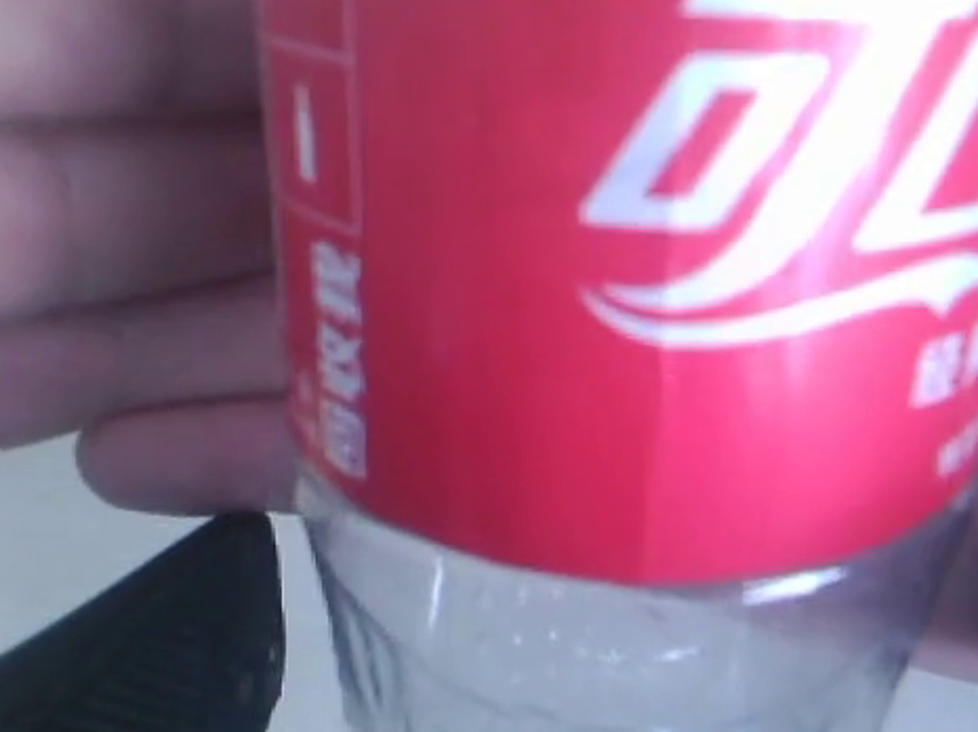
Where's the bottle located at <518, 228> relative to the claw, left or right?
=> Confirmed: left.
